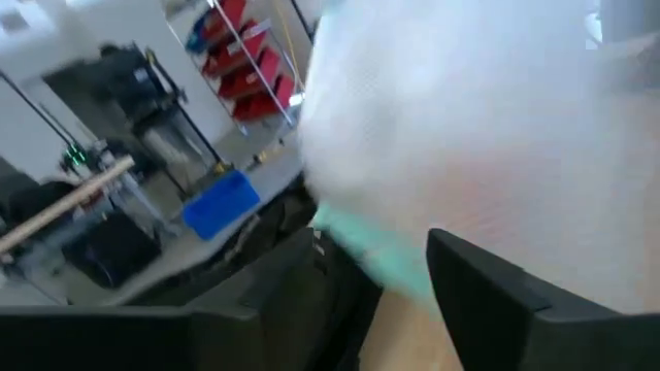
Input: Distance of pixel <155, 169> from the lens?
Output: Roughly 326.5cm.
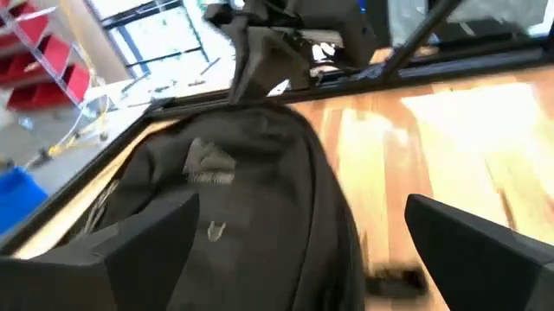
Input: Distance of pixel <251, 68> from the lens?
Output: Roughly 25.1cm.
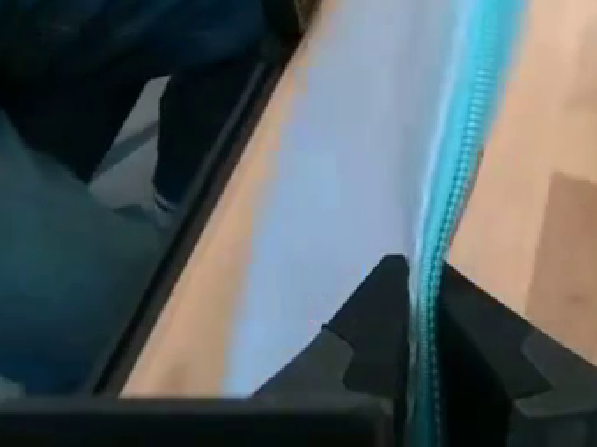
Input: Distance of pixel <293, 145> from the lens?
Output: Roughly 35.3cm.
